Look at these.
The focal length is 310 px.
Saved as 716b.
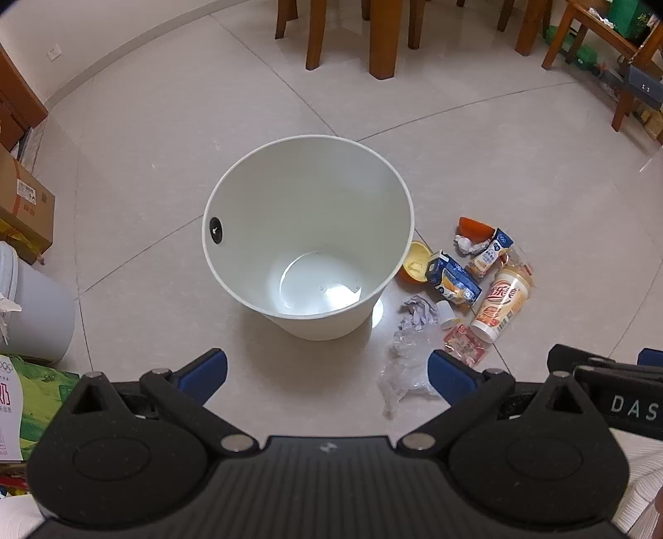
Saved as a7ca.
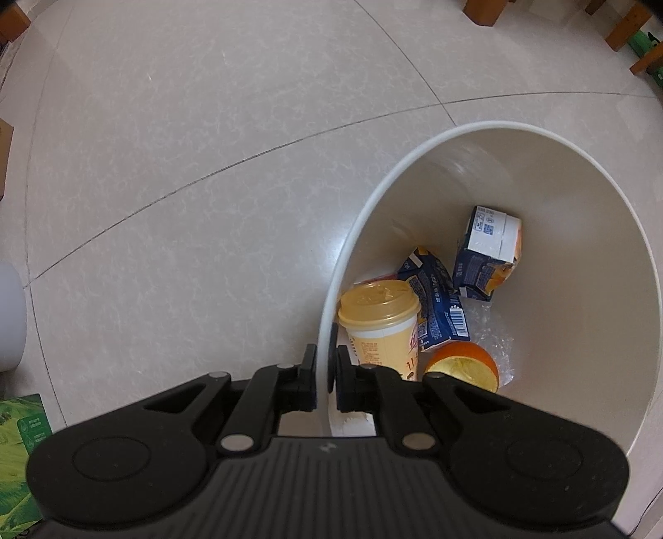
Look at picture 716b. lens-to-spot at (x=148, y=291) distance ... 21.5 inches
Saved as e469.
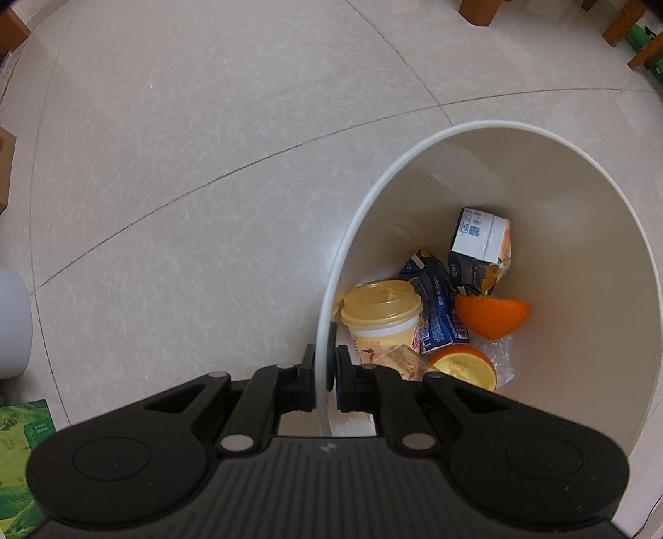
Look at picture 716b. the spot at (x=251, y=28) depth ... 38.4 inches
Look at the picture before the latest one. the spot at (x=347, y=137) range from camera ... 13.3 inches
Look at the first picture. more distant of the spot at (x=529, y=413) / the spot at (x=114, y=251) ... the spot at (x=114, y=251)
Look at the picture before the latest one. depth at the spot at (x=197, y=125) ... 13.4 inches
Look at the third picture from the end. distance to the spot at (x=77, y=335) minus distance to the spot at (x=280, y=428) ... 3.4 inches
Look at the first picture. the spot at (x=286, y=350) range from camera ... 19.2 inches
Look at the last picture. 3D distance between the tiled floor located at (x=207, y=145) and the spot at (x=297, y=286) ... 8.5 inches
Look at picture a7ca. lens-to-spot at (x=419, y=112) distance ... 13.6 inches
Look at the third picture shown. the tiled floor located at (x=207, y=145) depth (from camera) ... 13.6 inches
